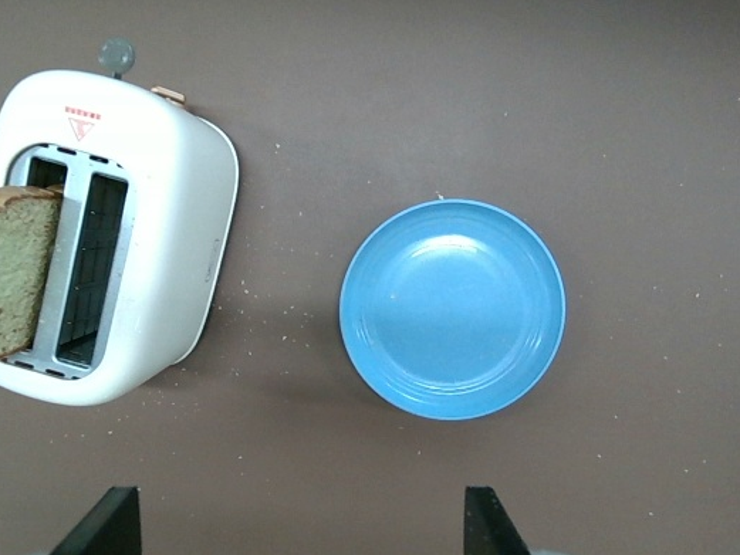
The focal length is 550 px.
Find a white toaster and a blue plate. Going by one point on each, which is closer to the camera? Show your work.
White toaster: at (165, 270), depth ~ 36.7 cm
Blue plate: at (455, 307), depth ~ 50.0 cm
Comparison: 36.7 < 50.0
Answer: white toaster
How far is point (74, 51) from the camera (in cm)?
49.6
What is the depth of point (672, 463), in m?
0.516
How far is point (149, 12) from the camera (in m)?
0.489
